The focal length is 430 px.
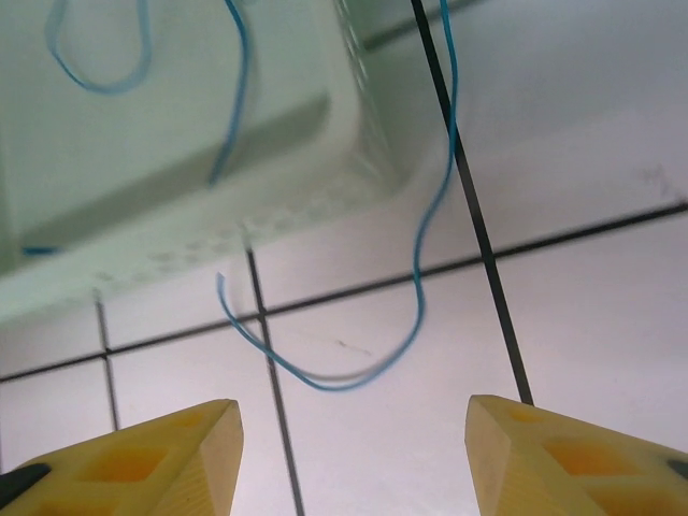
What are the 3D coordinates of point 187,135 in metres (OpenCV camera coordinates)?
(-0.078, -0.063, 0.212)

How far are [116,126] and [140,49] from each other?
0.043m

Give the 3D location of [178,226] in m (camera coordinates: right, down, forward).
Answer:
(-0.042, -0.009, 0.109)

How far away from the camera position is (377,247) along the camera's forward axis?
0.570 feet

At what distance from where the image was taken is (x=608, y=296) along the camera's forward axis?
143 mm

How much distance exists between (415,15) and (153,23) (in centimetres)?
14.4

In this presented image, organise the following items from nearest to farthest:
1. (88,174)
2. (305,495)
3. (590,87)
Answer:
(590,87) → (305,495) → (88,174)

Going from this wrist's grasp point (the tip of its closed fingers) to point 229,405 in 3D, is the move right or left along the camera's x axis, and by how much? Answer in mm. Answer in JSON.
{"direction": "left", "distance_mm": 25}

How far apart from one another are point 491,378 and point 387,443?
0.048m

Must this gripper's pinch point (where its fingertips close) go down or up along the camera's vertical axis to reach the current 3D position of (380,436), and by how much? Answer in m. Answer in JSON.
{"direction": "down", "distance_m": 0.035}

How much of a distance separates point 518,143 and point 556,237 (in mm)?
37

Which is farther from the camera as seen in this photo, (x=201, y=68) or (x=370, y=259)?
(x=201, y=68)

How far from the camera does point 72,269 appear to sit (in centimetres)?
12.3

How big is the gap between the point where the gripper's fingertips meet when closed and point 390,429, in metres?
0.082

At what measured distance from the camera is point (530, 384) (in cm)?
15.0

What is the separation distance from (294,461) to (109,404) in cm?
11.1

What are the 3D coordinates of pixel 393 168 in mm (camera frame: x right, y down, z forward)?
(20, -38, 171)

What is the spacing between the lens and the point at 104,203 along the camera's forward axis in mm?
230

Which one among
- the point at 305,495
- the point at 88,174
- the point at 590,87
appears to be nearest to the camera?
the point at 590,87

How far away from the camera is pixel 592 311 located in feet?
0.473

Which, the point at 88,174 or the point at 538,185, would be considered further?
the point at 88,174

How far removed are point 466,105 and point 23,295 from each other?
16.7cm

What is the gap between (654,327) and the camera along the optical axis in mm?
138

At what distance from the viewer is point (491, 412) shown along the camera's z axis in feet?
0.260

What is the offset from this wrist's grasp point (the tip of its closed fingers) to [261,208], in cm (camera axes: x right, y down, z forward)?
(-2.1, -4.7, 0.7)

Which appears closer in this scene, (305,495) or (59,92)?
(305,495)

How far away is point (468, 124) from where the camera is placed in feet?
0.536
